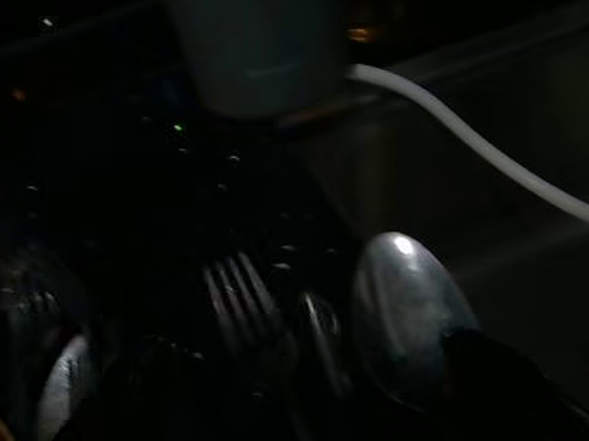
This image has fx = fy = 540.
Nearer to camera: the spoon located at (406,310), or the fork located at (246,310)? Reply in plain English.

The spoon is nearer.

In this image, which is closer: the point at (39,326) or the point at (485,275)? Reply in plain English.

The closer one is the point at (39,326).

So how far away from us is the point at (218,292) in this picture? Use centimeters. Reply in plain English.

Depth: 23.5 cm.

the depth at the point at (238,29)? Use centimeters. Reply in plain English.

I'd estimate 31.3 cm.

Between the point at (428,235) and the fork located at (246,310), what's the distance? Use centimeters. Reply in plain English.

roughly 26.8 cm

